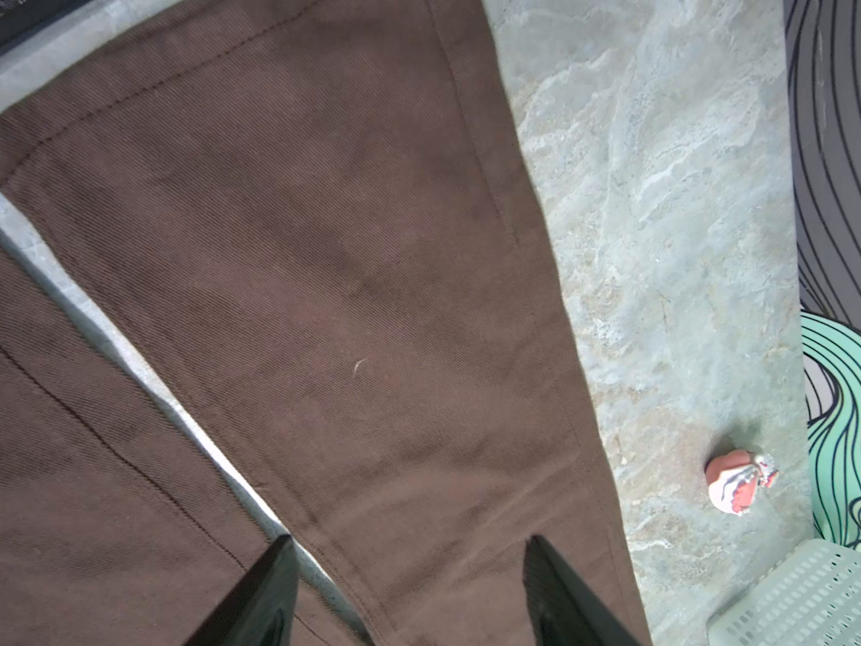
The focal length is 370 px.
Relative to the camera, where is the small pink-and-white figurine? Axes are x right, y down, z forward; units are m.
(0.290, 0.109, 0.326)

